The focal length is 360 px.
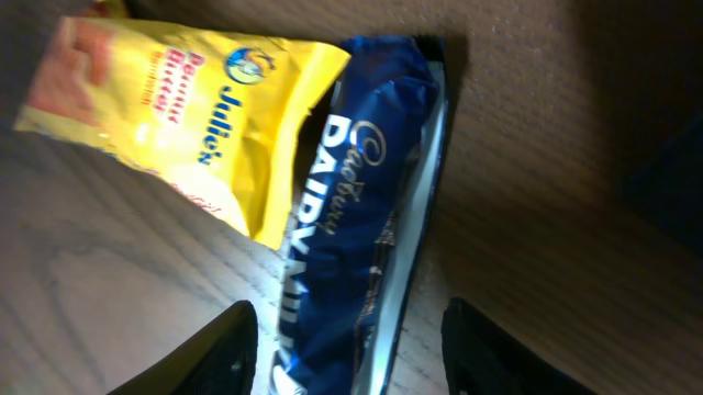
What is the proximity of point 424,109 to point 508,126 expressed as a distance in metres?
0.028

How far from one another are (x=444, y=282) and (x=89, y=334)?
6.10 inches

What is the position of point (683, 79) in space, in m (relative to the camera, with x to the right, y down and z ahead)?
(0.091, -0.031, 0.095)

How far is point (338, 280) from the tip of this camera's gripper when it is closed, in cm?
1.4

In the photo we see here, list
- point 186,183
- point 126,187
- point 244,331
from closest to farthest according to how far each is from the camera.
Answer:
point 244,331, point 186,183, point 126,187

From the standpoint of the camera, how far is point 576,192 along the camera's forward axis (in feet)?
0.341

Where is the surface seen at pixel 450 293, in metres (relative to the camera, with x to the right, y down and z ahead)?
(0.033, 0.032, 0.115)

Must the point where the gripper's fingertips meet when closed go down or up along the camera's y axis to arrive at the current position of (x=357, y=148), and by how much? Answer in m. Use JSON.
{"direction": "up", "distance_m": 0.047}

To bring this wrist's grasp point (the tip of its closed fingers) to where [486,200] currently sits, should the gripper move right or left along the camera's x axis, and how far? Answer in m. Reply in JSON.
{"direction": "right", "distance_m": 0.043}

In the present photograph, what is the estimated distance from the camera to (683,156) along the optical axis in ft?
0.314

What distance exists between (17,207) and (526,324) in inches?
8.59

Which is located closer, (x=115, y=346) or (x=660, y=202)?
(x=660, y=202)

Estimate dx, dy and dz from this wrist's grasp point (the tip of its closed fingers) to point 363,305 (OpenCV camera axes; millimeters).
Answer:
(5, -1, 15)

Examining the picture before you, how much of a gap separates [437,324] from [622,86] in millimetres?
89

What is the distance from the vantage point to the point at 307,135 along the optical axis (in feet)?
0.406

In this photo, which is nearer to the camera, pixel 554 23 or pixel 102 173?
pixel 554 23

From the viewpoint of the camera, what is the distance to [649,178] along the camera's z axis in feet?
0.323

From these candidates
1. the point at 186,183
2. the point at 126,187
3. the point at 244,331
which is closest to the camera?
the point at 244,331

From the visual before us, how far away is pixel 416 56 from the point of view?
0.325 ft

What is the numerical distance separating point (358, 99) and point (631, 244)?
0.088 metres

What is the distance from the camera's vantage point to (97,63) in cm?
10.7

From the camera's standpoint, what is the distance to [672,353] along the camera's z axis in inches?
3.96

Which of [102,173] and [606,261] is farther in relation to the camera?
[102,173]

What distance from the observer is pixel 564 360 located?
10.8 cm

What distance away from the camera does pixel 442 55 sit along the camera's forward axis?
111 millimetres

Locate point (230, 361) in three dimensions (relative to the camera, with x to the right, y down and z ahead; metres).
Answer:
(-0.025, 0.035, 0.076)

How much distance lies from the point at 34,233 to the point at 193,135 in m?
0.118
